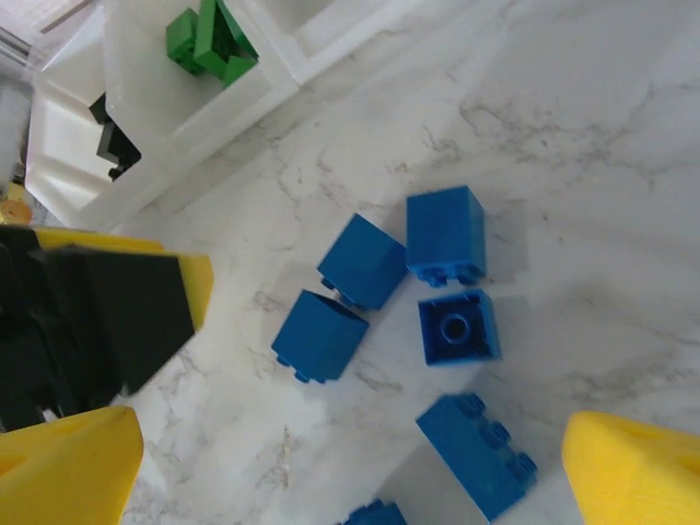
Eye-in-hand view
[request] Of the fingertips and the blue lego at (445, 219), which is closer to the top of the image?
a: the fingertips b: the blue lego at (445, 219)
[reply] b
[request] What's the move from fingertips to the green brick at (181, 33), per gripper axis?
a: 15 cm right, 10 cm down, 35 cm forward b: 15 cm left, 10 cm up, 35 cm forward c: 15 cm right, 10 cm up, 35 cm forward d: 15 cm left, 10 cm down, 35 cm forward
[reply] b
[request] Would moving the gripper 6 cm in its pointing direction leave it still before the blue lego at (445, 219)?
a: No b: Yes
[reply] b
